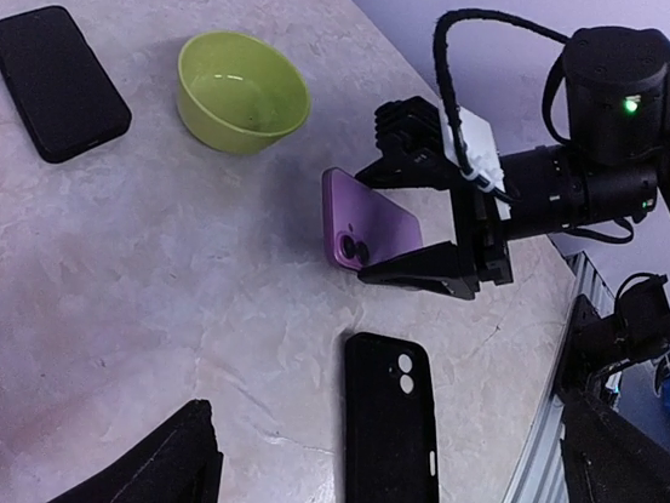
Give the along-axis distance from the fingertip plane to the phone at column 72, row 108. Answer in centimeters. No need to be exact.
Still 18 centimeters.
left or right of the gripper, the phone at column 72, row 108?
left
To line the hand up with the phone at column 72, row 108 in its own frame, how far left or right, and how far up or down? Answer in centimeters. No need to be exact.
Shift 22 centimeters left and 5 centimeters up.
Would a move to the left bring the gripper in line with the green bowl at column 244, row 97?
yes
